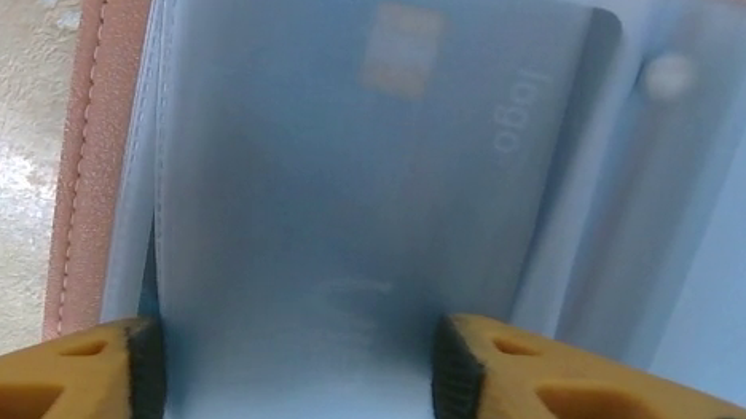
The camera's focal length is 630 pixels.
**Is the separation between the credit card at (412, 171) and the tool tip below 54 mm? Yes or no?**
Yes.

